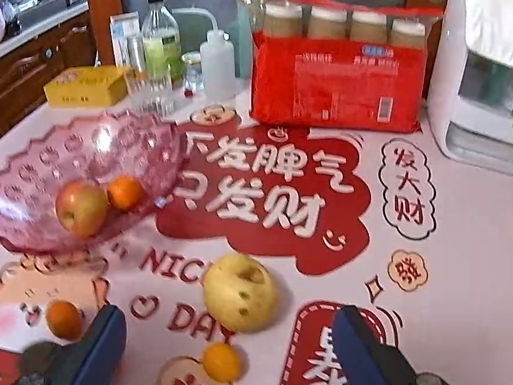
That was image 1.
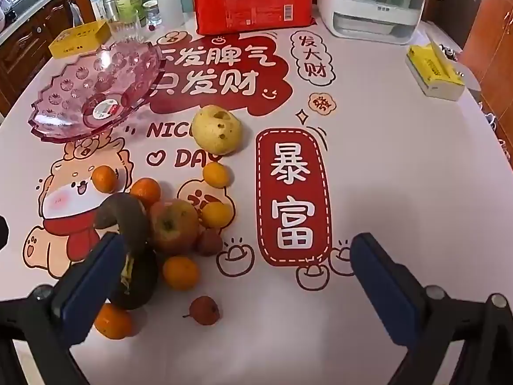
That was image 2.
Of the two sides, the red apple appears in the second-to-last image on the left.
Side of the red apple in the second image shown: left.
